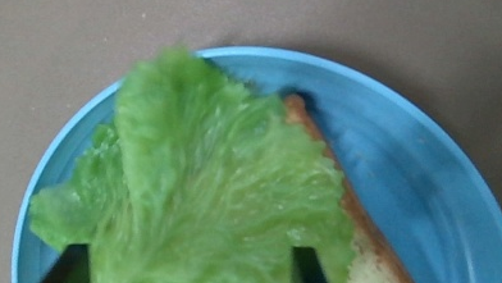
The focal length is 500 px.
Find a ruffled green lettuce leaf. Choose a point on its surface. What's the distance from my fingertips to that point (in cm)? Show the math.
Where the fingertips would meet: pixel (194, 269), depth: about 16.4 cm
Ruffled green lettuce leaf: pixel (200, 191), depth: about 18.5 cm
Ahead = object depth - fingertip depth = 18.5 - 16.4 = 2.1 cm
Right of the fingertips: about 0.1 cm
Down from the fingertips: about -2.2 cm
Straight-line distance = sqrt(ahead^2 + right^2 + down^2) = sqrt(2.1^2 + 0.1^2 + (-2.2)^2) = 3.0 cm
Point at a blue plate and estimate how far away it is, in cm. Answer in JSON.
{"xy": [428, 177], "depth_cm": 18.4}
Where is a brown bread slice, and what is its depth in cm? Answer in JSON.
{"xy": [378, 281], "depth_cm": 18.3}
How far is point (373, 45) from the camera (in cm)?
19.9
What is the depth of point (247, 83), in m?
0.191
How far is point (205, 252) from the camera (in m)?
0.181
